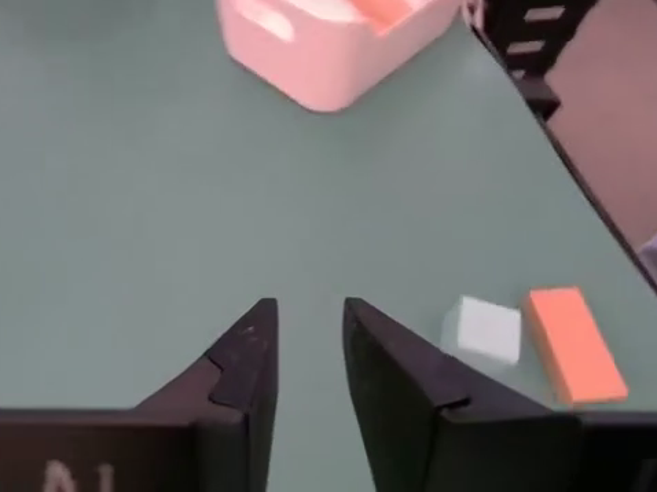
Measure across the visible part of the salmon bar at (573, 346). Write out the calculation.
True span ≈ 3.3 cm
Edge pixels: (543, 362), (600, 334)
Span in pixels = √((600 − 543)² + (362 − 334)²) = 64 px
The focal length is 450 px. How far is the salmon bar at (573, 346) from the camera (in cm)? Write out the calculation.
Depth = focal length × true span ÷ span in pixels = 450 × 3.3 ÷ 64 = 23.2 cm
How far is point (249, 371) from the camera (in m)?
0.070
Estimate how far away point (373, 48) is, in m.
0.303
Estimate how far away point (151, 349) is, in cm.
24.4
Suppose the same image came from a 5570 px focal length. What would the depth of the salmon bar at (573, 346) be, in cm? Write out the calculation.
Depth = focal length × true span ÷ span in pixels = 5570 × 3.3 ÷ 64 = 287.2 cm
